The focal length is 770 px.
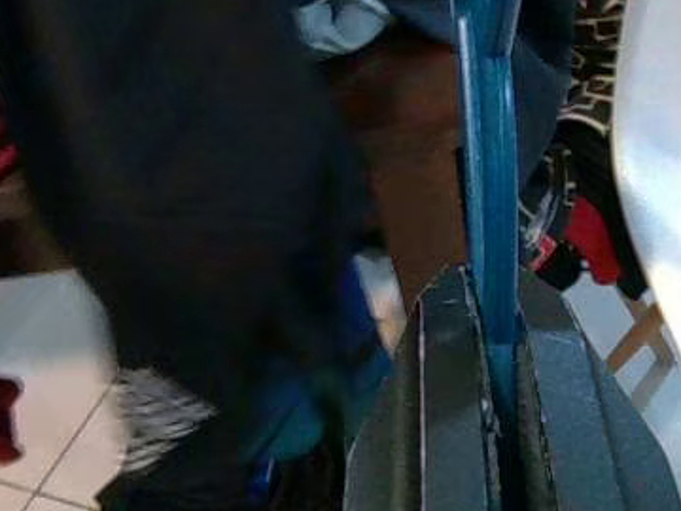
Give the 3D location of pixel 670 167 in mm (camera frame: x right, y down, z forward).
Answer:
(272, -72, 608)

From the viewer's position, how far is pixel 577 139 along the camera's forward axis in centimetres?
61.5

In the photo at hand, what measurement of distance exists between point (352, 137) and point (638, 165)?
0.348 meters

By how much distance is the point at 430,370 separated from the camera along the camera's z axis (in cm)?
8.3

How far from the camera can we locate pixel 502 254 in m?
0.088

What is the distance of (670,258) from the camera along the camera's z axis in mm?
615

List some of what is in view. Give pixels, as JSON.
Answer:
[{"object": "blue wire", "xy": [481, 23]}]

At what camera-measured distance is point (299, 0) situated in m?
0.320

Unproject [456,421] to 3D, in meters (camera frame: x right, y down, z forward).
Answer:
(0.012, 0.016, 0.077)

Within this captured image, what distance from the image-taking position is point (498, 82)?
0.284 feet

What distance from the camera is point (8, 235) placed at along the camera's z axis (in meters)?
0.338

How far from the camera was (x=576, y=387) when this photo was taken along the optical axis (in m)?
0.079
